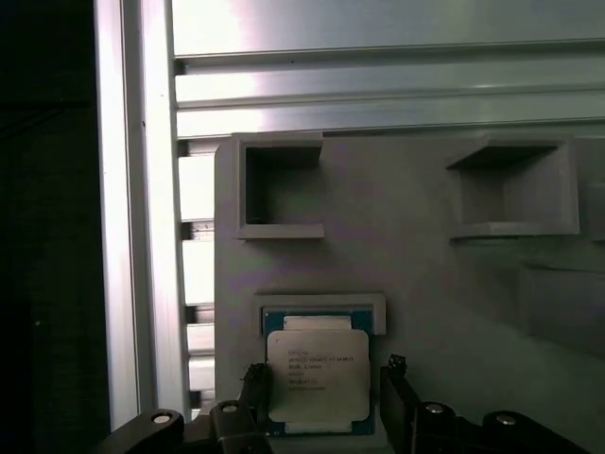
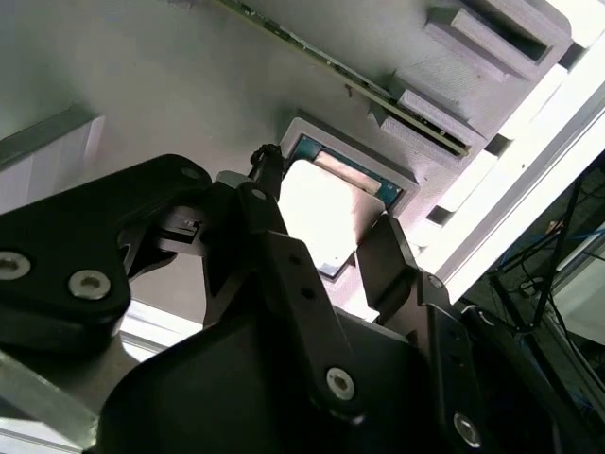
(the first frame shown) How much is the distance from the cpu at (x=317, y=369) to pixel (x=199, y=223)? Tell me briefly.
About 3 inches apart.
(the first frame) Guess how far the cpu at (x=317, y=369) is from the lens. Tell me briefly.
Roughly 6 inches.
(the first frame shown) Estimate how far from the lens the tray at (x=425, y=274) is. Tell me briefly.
7 inches or so.
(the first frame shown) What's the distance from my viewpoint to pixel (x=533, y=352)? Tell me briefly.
About 7 inches.
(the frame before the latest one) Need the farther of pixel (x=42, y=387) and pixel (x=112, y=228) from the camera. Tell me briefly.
It's pixel (x=42, y=387).
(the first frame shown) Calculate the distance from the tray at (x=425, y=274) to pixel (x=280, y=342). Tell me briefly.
The distance is about 3 inches.
